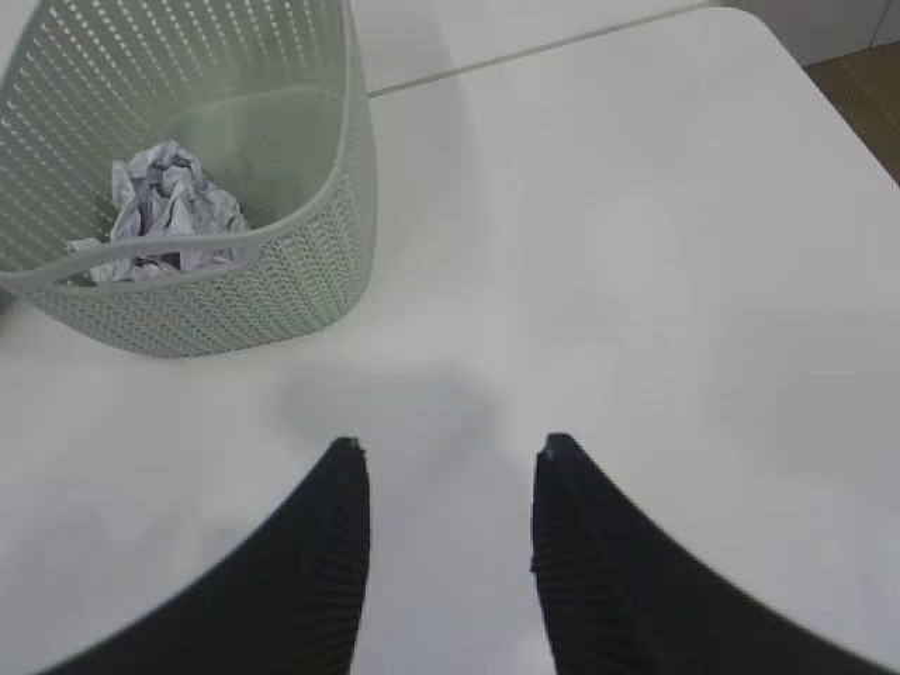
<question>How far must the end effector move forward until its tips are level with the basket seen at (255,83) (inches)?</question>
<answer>13.2 in.</answer>
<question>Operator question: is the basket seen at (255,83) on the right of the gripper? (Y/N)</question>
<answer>N</answer>
